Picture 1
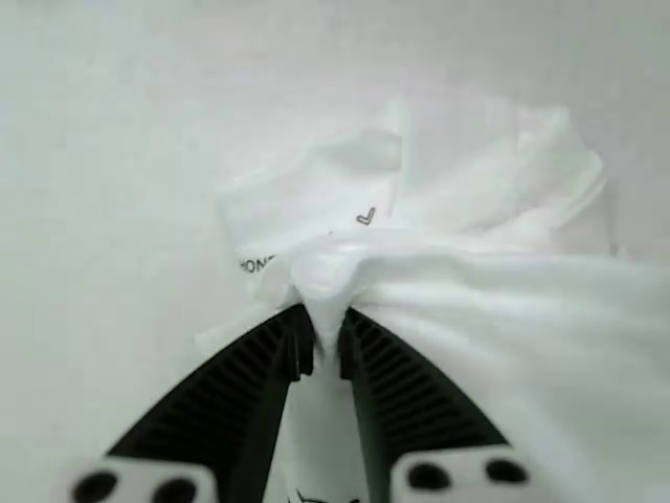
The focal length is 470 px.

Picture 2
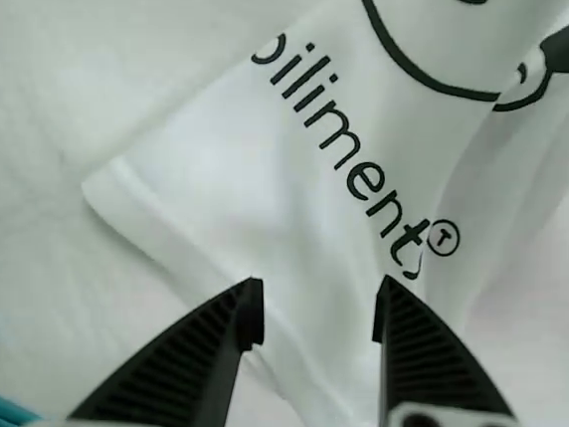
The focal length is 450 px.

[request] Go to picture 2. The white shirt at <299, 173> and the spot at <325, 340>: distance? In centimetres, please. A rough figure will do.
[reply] 7
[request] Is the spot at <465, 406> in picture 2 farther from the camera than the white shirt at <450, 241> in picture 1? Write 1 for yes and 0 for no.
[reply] 0
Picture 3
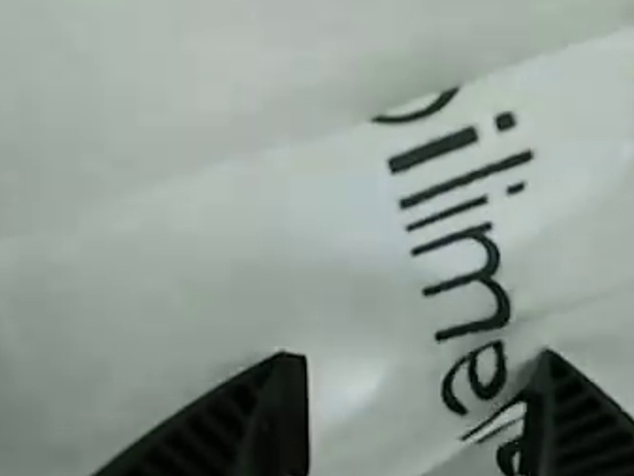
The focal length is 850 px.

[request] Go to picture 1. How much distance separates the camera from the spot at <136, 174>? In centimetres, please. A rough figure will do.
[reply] 16
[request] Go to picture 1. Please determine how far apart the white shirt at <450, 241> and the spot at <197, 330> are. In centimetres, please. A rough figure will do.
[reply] 10
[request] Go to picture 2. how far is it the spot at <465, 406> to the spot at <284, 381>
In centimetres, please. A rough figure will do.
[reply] 12
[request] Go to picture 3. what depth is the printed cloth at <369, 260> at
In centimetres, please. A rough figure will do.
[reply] 13
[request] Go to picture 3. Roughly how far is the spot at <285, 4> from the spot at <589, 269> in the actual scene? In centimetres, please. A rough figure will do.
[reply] 6
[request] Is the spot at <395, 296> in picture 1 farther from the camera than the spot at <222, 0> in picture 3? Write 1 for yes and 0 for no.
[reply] 1
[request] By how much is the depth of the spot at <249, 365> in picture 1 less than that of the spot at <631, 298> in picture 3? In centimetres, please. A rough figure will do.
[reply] 3
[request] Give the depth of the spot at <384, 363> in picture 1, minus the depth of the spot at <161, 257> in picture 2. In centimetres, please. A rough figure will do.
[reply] -7
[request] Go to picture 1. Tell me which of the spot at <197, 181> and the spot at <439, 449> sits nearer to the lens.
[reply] spot at <439, 449>
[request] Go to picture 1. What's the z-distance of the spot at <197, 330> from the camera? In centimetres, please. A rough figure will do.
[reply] 18
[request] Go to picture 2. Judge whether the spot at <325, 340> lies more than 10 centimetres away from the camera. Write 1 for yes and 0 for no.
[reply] 1
